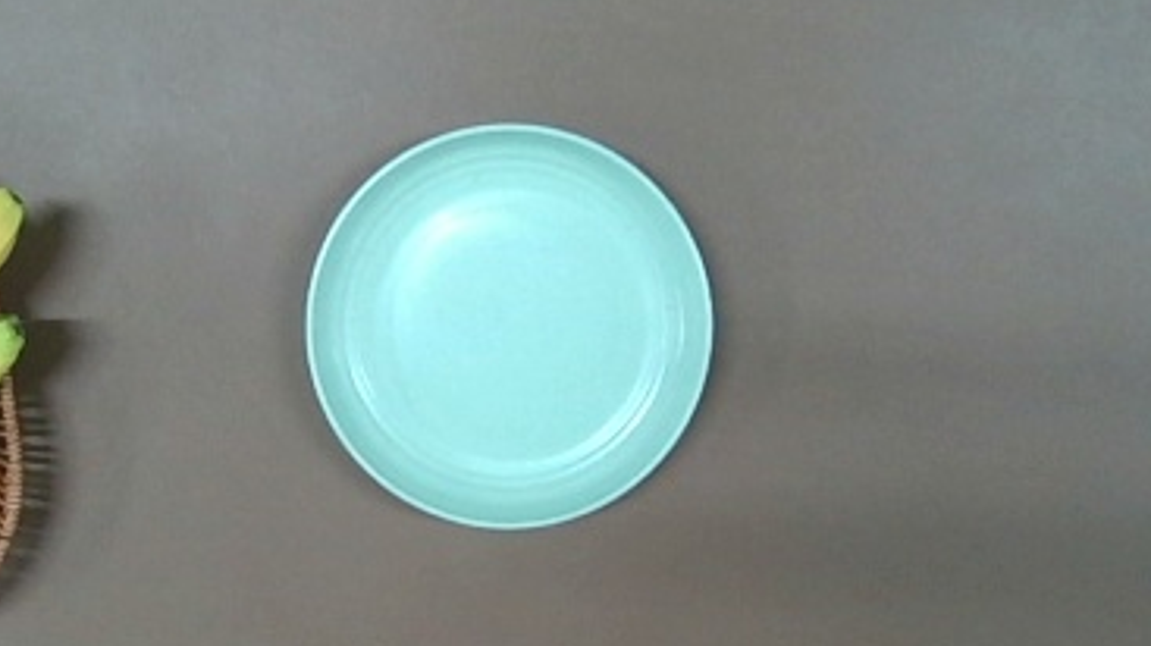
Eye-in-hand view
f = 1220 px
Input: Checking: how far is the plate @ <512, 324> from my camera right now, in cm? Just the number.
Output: 60.9
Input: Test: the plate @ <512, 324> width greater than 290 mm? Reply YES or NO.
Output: NO.
